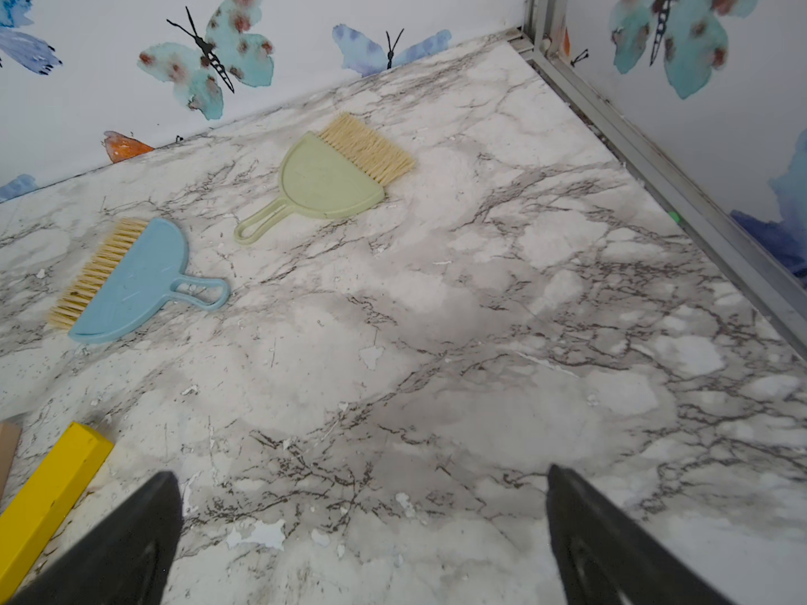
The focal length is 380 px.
Give me the fingertip distance to the blue plastic dustpan seen at [138, 288]. -> 29.1 cm
Where does the green plastic dustpan seen at [332, 184] sit laterally compared with the fingertips? -> left by 2.1 cm
In the approach direction, what's the distance between the fingertips and the green plastic dustpan seen at [332, 184]? -> 26.8 cm
how far is the green plastic dustpan seen at [332, 184] off the gripper line vertically in the hand cam -> up by 0.9 cm
